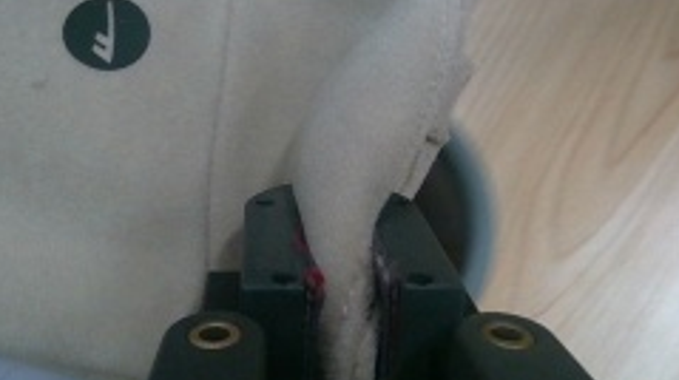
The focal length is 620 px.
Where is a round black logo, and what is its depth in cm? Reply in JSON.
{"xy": [106, 26], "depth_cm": 14.3}
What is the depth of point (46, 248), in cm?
11.4
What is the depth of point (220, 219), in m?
0.115
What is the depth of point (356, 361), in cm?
8.7
